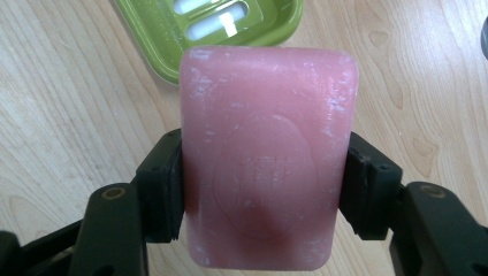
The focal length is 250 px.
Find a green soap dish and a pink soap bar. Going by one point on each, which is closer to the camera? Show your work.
Green soap dish: at (173, 25), depth ≈ 15.0 cm
Pink soap bar: at (268, 97), depth ≈ 6.5 cm
Comparison: 6.5 < 15.0
Closer to the camera: pink soap bar
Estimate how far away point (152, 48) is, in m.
0.13
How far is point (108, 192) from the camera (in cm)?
6.6
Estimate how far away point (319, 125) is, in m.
0.07
